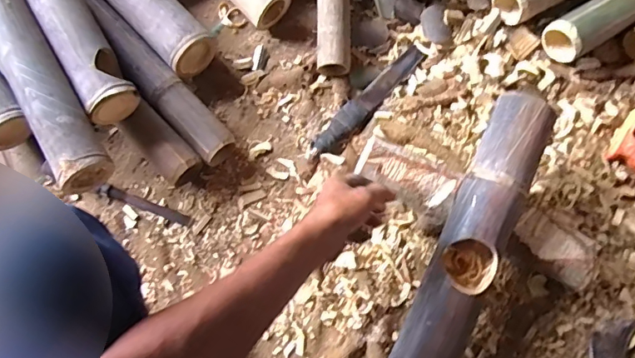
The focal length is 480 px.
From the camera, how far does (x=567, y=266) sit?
2.176 ft

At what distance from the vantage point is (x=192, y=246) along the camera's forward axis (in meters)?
0.69

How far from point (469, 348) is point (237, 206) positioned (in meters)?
0.37

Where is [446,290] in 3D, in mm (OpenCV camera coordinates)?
(151, 134, 606)

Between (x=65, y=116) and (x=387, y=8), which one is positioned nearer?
(x=65, y=116)

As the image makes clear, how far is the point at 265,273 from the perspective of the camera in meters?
0.46

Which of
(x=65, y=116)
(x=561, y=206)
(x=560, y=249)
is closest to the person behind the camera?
(x=65, y=116)

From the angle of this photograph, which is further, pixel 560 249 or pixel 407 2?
pixel 407 2

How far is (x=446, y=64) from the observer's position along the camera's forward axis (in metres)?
0.78

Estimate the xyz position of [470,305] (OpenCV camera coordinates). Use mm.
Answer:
(175, 147, 596)

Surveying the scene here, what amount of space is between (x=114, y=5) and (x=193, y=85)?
0.17m

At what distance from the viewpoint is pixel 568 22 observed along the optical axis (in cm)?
74.6

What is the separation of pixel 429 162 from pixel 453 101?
0.457ft

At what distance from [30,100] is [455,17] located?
65.9cm

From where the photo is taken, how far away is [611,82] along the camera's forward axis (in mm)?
797

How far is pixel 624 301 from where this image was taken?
716mm

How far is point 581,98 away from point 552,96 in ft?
0.14

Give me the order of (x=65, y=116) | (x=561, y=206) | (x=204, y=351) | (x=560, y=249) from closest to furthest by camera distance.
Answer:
(x=204, y=351) → (x=65, y=116) → (x=560, y=249) → (x=561, y=206)

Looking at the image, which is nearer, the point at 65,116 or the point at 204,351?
the point at 204,351

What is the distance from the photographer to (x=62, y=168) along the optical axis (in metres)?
0.55

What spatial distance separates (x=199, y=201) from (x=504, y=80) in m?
0.50

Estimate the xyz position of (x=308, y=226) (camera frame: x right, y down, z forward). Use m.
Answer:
(-0.012, 0.049, 0.502)

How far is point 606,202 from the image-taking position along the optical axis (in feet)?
2.45
